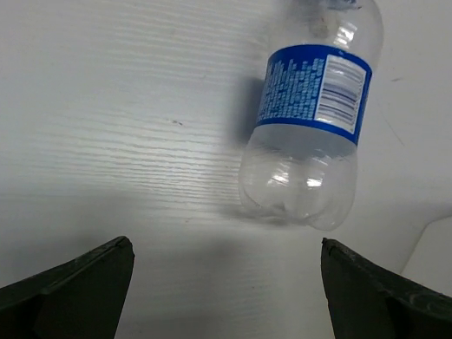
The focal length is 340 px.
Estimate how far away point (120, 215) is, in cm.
18.6
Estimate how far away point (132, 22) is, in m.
0.184
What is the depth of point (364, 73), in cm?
16.2
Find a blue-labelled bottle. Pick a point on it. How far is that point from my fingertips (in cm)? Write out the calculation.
Where the fingertips would meet: at (224, 246), depth ≈ 14.9 cm
Blue-labelled bottle: at (298, 169), depth ≈ 16.3 cm
Forward = object depth - fingertip depth = 16.3 - 14.9 = 1.4 cm
Right of the fingertips ≈ 3.5 cm
Down from the fingertips ≈ -3.5 cm
Straight-line distance = sqrt(forward^2 + right^2 + down^2) = sqrt(1.4^2 + 3.5^2 + (-3.5)^2) = 5.1 cm
